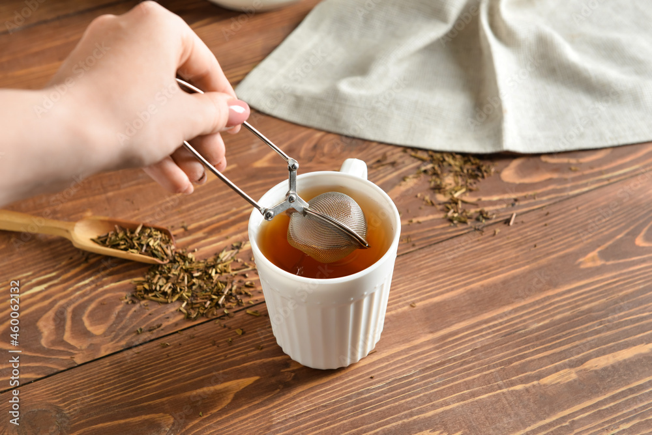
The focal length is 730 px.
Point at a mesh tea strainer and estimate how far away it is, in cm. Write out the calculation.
Position in the image: (310, 218)
Opposite edges: (177, 80), (368, 247)
Span in pixels = √((368 − 177)² + (247 − 80)²) = 254 px
True span ≈ 13.8 cm
Depth = focal length × true span / span in pixels = 730 × 13.8 / 254 = 39.7 cm
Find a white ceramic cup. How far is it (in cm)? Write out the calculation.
Position in the image: (330, 301)
Opposite edges: (317, 368), (348, 159)
Span in pixels = √((348 − 317)² + (368 − 159)²) = 211 px
True span ≈ 11.6 cm
Depth = focal length × true span / span in pixels = 730 × 11.6 / 211 = 40.1 cm
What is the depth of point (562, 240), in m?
0.504
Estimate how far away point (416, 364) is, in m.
0.443
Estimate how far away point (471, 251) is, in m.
0.501
